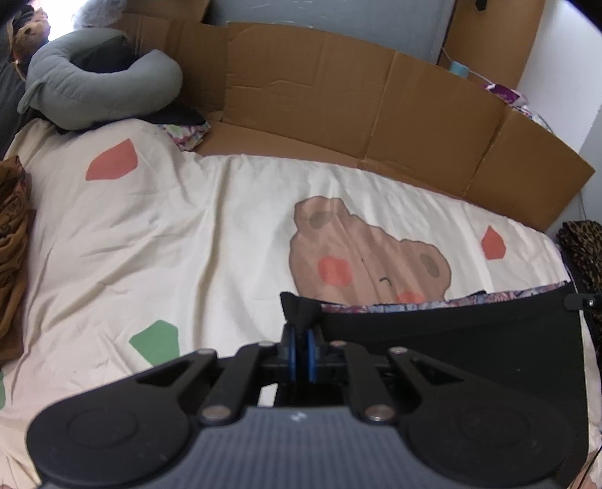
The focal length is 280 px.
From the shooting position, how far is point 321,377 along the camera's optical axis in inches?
3.71

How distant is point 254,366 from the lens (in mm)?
85

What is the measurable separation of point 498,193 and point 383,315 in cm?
44.7

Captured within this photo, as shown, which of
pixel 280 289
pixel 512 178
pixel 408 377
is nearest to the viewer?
pixel 408 377

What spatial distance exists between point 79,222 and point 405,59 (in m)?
0.509

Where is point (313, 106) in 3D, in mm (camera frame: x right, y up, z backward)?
(27, 283, -442)

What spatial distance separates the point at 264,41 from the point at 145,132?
0.262m

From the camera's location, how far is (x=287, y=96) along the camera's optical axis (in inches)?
17.33

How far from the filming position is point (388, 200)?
1.224ft

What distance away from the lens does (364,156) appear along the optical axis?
1.575 ft

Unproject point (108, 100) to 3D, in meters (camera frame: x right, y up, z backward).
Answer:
(-0.261, 0.226, -0.266)

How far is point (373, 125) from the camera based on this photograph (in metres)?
0.433

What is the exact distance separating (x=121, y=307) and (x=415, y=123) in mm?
495

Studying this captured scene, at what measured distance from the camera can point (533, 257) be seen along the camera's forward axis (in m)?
0.357

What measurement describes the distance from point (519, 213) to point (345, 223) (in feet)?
1.340

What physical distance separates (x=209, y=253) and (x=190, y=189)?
0.351ft

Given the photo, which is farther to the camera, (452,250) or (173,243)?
(452,250)

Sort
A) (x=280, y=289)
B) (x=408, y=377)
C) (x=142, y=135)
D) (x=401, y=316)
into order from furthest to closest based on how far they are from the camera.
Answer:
(x=142, y=135)
(x=280, y=289)
(x=401, y=316)
(x=408, y=377)

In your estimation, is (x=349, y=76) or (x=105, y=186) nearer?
(x=105, y=186)

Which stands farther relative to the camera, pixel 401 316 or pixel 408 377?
pixel 401 316

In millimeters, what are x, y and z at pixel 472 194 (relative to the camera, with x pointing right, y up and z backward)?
(333, 134, -447)

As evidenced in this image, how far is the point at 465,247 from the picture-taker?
343 millimetres

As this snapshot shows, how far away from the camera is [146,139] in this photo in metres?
0.306
